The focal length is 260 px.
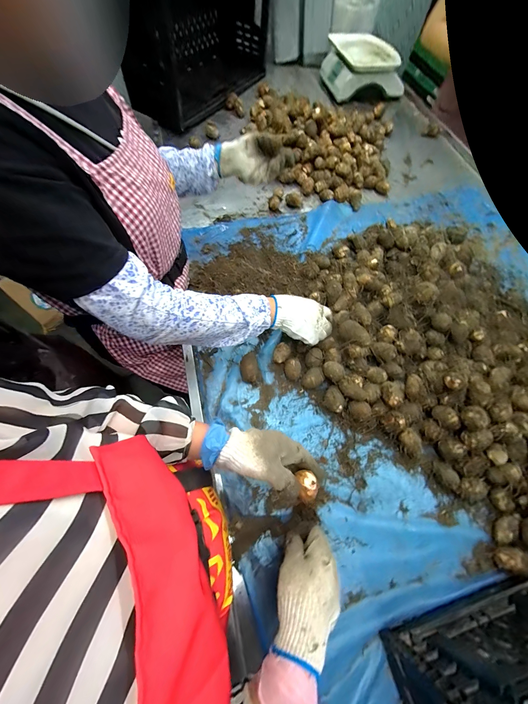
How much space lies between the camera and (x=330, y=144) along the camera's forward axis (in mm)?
849

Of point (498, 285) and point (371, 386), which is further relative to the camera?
point (498, 285)

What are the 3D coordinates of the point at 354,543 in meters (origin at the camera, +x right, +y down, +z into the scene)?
(0.154, 0.325, 0.444)

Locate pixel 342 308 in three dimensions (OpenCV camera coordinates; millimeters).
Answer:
(174, -95, 577)

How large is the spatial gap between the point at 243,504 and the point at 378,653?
281 mm

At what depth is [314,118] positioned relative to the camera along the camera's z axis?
83.6 centimetres

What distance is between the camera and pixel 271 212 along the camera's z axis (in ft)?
2.60

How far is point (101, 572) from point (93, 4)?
0.83 m

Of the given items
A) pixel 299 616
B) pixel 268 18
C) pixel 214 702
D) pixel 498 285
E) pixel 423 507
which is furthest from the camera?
pixel 268 18

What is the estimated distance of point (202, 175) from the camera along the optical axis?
61.0 centimetres

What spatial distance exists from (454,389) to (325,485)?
293mm

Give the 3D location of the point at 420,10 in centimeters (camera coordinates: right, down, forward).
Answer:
(79.7, -173.6, 133.2)

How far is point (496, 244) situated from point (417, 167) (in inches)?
15.88

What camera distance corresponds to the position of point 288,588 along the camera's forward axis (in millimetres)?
313

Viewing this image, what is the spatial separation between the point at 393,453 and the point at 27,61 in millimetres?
1108

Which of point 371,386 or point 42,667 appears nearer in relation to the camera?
point 42,667

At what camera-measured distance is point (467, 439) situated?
1.511 feet

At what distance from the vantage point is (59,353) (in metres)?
1.05

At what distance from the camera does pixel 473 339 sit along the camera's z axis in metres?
0.57

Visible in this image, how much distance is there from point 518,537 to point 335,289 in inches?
21.18

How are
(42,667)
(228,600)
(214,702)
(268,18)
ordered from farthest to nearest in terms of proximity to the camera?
(268,18) > (228,600) > (214,702) > (42,667)

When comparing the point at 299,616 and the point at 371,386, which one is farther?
the point at 371,386

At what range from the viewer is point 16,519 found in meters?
0.16
